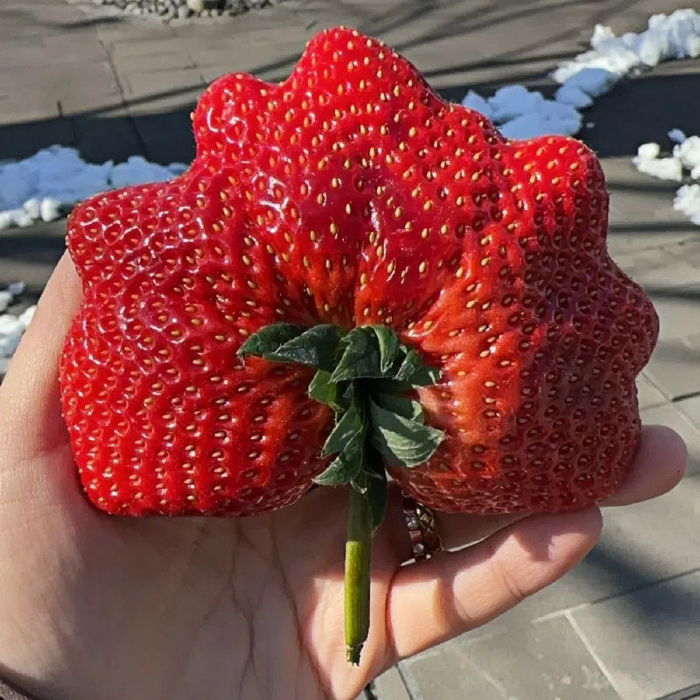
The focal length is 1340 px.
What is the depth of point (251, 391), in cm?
28.0
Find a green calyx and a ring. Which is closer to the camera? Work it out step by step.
Green calyx: pixel (359, 429), depth ≈ 27.6 cm
Ring: pixel (421, 529), depth ≈ 34.4 cm
Depths: 27.6 < 34.4
Closer to the camera: green calyx
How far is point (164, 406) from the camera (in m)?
0.279
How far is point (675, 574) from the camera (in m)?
0.475
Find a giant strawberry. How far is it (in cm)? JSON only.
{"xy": [354, 309], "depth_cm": 28.0}
